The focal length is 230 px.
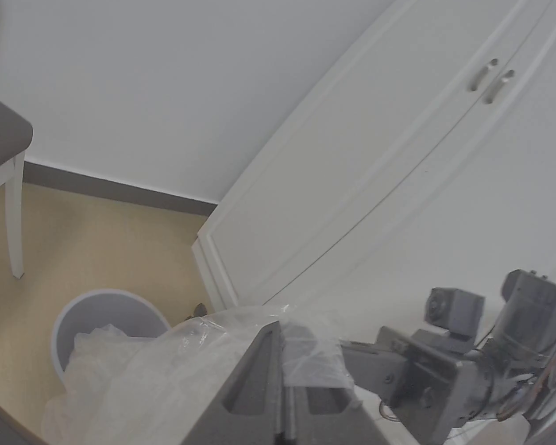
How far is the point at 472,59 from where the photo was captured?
344 mm

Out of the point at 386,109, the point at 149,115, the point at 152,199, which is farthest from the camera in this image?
the point at 152,199

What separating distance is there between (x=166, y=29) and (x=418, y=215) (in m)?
0.791

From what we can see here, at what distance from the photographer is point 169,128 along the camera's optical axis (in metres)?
0.709

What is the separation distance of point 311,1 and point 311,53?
191 mm

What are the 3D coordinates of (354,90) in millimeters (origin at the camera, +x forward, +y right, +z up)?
(538, 205, 352)

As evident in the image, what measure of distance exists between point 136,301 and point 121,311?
6.0cm

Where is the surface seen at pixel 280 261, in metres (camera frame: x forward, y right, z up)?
(0.627, 0.006, -0.106)

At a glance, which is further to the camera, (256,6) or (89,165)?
(89,165)

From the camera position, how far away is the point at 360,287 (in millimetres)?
483

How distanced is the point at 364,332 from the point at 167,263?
2.289ft

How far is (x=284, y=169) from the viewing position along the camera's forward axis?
2.152 ft

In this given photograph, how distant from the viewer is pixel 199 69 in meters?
0.602

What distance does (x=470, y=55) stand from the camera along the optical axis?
1.135 ft

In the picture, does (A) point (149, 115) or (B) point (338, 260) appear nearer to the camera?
(B) point (338, 260)

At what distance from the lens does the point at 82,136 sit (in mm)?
559

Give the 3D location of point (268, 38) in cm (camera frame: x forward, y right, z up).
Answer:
(61.1, -3.5, 59.7)

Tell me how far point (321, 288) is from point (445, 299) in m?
0.423

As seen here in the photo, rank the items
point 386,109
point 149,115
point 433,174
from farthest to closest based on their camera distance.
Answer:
point 149,115
point 386,109
point 433,174

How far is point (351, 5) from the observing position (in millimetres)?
599

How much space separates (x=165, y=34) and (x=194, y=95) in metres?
0.216

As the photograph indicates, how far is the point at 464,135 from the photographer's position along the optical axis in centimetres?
36.8

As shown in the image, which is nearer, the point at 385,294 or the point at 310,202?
the point at 385,294
